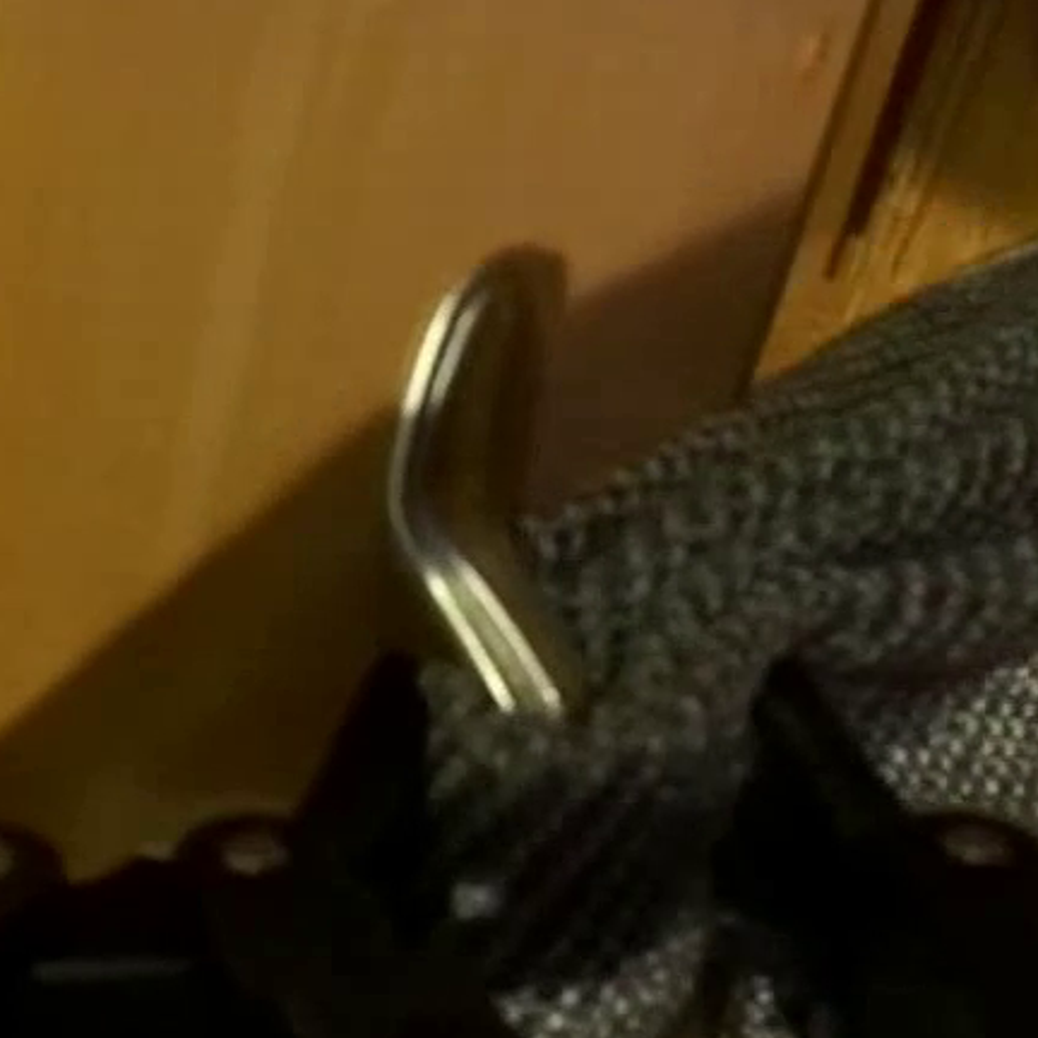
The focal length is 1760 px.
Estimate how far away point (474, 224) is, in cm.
16.0
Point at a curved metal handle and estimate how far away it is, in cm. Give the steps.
Position in the image: (484, 390)
Edge pixels: (469, 272), (488, 692)
Size in the image = sqrt((488 - 469)^2 + (692 - 272)^2) = 420 px
Physical size ≈ 3.9 cm
Depth = focal length * physical size / size in the image = 1760 * 3.9 / 420 = 16.3 cm
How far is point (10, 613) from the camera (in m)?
0.143
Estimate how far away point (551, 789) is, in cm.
15.2
